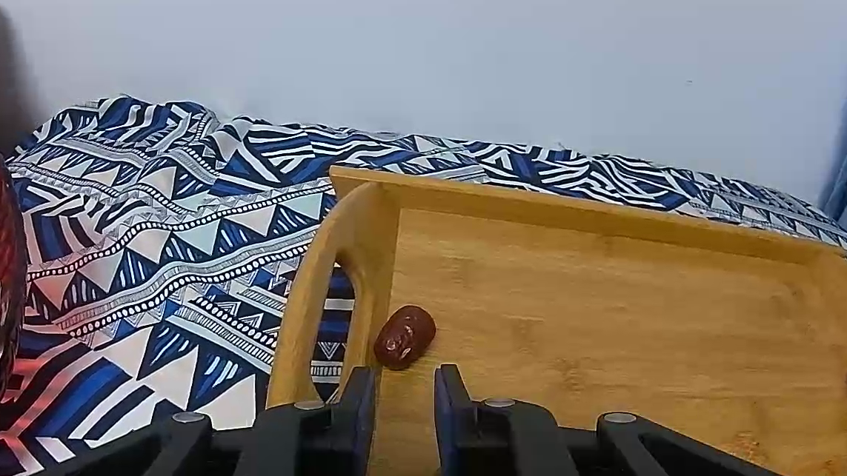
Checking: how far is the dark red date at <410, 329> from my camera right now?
About 21.7 cm

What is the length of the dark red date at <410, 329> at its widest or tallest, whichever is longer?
About 2.8 cm

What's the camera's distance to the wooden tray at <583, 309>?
About 26.4 cm

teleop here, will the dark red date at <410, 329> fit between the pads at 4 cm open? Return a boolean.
True

